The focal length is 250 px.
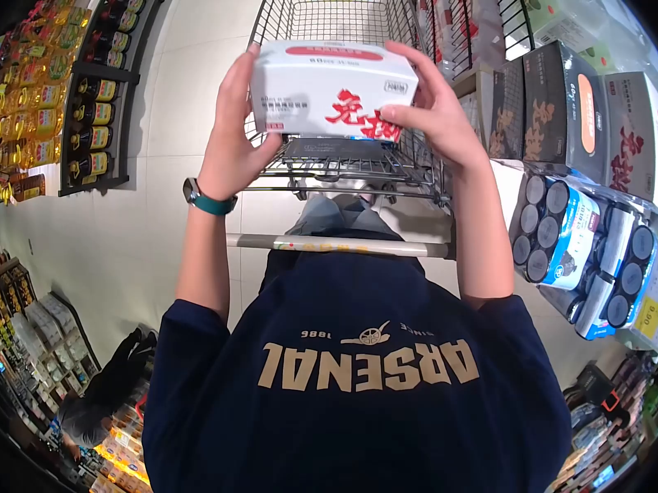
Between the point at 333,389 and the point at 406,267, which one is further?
the point at 406,267

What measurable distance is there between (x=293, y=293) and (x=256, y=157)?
197mm

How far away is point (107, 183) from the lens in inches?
48.65

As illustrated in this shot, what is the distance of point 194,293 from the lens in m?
0.30

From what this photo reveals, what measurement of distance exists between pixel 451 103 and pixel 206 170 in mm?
276

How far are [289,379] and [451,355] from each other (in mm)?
158

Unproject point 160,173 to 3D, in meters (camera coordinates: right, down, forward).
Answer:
(-1.114, -0.491, 1.362)

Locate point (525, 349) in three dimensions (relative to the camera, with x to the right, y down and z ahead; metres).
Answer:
(0.220, 0.114, 0.201)

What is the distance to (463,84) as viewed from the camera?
14.48 inches

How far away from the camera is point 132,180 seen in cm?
133.9

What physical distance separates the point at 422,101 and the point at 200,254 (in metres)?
0.33

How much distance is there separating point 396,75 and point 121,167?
1848mm

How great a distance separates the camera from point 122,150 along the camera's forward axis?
1196 mm

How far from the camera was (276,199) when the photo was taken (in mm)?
1332

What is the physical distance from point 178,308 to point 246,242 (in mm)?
192

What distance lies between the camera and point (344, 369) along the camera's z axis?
0.703ft

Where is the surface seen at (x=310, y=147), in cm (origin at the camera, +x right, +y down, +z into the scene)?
(-4.8, -26.3, 63.6)

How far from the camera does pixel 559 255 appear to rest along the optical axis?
0.830 ft

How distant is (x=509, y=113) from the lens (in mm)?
251
